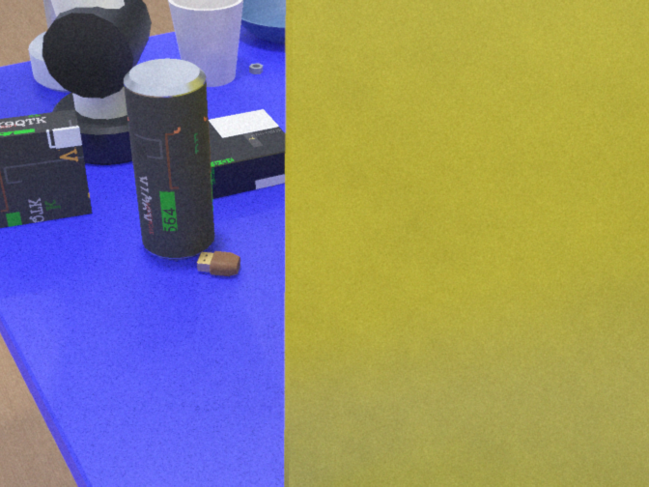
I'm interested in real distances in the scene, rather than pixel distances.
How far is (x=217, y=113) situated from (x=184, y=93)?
26.5 cm

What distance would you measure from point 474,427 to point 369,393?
0.157 ft

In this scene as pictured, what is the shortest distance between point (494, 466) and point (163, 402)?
205 millimetres

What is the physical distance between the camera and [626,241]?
0.29 meters

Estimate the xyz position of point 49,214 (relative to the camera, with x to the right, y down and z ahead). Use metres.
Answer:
(-0.208, -0.022, 0.633)

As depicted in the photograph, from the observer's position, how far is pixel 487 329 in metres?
0.33

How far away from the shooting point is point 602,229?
0.959 feet

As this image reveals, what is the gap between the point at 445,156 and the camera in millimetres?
298

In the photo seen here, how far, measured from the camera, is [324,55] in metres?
0.29

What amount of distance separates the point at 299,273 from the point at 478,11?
135 mm

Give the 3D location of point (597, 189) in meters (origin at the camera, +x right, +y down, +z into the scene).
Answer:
(0.092, -0.018, 0.285)

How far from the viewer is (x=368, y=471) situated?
40.5cm

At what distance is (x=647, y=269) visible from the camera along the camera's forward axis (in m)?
0.29

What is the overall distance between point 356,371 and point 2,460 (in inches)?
42.98

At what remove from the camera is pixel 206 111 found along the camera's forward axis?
0.55m

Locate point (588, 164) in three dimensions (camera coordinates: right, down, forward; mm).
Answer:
(88, -26, 281)

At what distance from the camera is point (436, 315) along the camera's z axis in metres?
0.34

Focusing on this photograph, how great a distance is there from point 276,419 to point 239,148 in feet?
0.88
